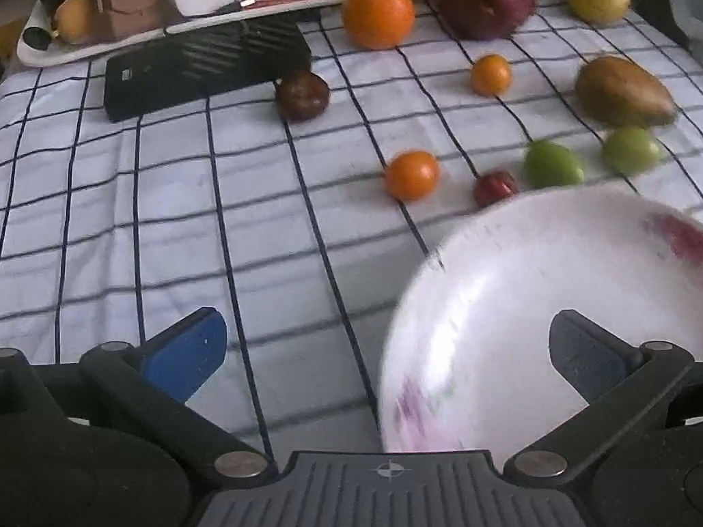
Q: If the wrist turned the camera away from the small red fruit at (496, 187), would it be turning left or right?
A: left
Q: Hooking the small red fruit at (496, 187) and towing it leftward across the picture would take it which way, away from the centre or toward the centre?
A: toward the centre
